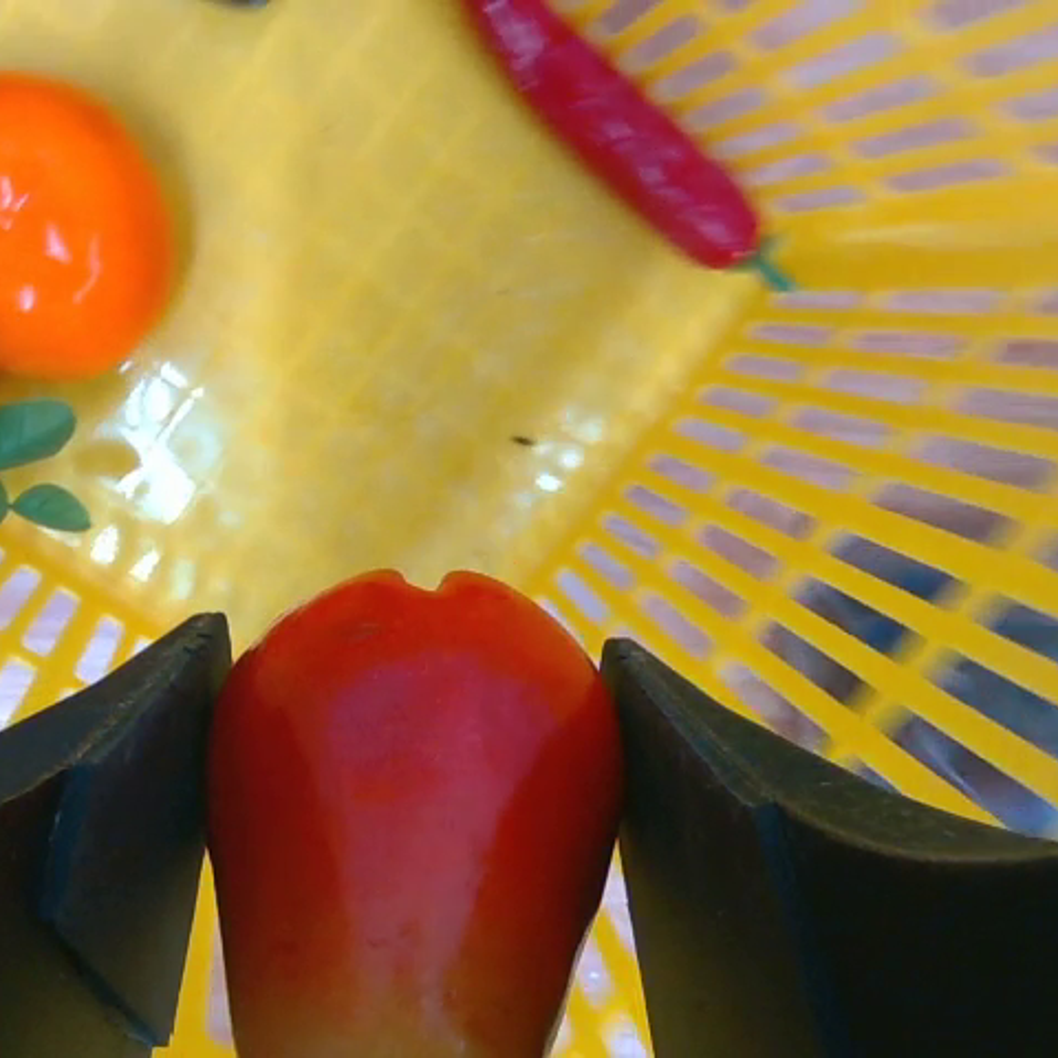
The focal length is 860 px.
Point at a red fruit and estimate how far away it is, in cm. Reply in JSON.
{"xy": [415, 765], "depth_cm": 9.8}
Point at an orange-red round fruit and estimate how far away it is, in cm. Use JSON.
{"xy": [18, 199], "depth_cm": 22.9}
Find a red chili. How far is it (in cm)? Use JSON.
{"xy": [640, 153], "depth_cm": 28.0}
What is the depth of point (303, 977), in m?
0.094
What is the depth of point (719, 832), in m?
0.087
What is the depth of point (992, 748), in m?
0.164
